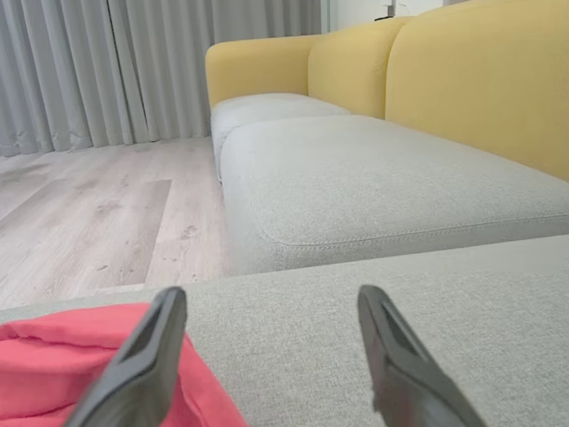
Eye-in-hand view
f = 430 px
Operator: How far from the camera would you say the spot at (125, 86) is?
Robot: 3.38 m
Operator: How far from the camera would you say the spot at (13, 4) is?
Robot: 3.09 m
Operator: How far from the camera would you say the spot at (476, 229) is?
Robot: 0.61 m
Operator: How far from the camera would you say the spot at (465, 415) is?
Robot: 0.07 m
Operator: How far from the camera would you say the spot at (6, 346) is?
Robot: 0.20 m
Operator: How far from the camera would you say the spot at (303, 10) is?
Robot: 3.49 m
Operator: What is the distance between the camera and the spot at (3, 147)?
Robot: 3.32 m
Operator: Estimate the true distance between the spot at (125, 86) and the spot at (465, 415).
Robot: 3.67 m
